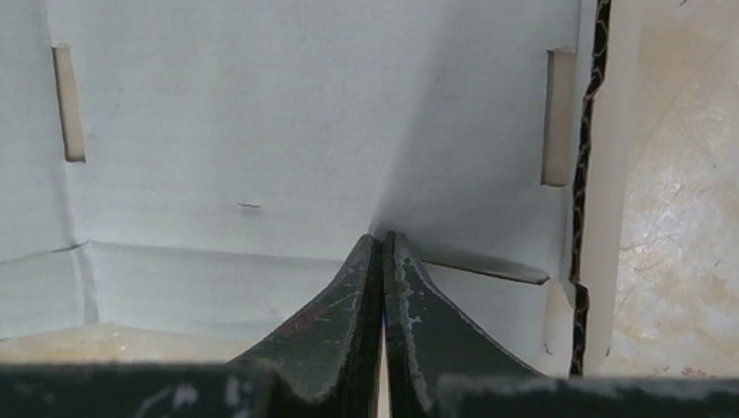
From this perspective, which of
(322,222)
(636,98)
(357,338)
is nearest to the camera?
(357,338)

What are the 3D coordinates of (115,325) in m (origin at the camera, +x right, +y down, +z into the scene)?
(-0.070, 0.032, 0.177)

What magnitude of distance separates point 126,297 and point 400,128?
9.0 cm

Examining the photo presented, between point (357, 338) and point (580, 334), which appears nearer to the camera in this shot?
point (357, 338)

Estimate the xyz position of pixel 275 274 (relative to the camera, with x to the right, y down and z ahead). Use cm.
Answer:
(-2.3, 1.6, 15.8)

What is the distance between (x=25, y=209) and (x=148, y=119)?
0.141 ft

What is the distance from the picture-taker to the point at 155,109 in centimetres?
15.2

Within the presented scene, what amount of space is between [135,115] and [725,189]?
0.450 feet

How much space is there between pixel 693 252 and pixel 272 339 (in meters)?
0.10

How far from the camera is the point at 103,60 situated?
0.15 meters

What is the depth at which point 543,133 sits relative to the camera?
0.13m

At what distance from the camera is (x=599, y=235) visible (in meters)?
0.13

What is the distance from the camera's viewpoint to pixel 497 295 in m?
0.14

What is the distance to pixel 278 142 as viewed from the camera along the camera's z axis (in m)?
0.15

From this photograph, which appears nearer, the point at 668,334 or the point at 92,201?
the point at 668,334

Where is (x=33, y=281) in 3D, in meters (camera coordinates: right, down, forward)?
(-0.089, 0.019, 0.170)

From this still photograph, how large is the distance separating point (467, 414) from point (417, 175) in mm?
110

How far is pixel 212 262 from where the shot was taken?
0.530ft

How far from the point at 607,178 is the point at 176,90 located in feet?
0.33

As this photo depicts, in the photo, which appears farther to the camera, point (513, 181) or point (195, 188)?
point (195, 188)

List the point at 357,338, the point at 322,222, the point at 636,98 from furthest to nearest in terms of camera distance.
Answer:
1. the point at 322,222
2. the point at 636,98
3. the point at 357,338

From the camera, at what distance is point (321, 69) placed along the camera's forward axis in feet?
0.46

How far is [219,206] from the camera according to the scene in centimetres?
15.6
